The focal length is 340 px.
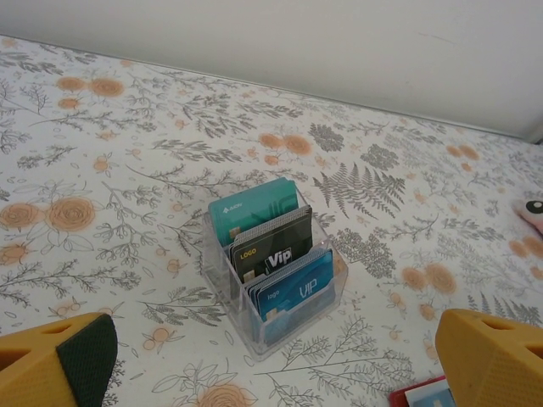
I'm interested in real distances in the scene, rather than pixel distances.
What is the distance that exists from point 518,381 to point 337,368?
257 millimetres

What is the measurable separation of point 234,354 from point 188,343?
3.9 centimetres

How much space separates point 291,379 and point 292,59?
497 millimetres

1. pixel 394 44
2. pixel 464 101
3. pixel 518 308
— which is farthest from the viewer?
pixel 464 101

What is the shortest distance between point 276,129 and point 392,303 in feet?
0.907

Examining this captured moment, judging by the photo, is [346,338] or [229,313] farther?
[346,338]

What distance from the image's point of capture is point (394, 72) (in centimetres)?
62.0

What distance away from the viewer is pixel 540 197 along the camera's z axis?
590 millimetres

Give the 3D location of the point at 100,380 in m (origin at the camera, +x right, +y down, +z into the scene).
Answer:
(-0.044, 0.047, 0.087)

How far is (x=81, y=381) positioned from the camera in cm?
7.9

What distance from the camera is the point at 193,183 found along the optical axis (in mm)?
376

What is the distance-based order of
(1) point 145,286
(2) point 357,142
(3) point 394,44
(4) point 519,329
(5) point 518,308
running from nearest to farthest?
(4) point 519,329 < (1) point 145,286 < (5) point 518,308 < (2) point 357,142 < (3) point 394,44

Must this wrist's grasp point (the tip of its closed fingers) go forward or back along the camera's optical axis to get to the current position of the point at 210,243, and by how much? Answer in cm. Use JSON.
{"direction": "forward", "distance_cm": 18.6}

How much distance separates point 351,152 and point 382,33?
22.6 cm

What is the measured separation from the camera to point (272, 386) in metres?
0.270

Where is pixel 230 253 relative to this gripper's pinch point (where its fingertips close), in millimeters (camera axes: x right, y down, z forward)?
(-32, 5, 170)

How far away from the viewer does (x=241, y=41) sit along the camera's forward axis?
54.0 centimetres

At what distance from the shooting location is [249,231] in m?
0.276

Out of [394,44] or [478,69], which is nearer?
[394,44]

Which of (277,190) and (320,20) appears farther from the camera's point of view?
(320,20)

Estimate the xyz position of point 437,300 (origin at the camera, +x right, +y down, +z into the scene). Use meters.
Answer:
(0.192, 0.110, 0.376)

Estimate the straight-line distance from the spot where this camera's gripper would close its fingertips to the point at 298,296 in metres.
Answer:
0.205

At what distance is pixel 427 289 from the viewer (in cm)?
38.1

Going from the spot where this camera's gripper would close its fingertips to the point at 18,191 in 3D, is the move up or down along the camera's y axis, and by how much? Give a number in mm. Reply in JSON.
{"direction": "up", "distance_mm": 47}

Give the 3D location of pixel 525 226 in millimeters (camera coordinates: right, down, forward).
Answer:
(406, 36, 520)

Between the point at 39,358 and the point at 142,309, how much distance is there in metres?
0.226

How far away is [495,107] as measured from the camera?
28.16 inches
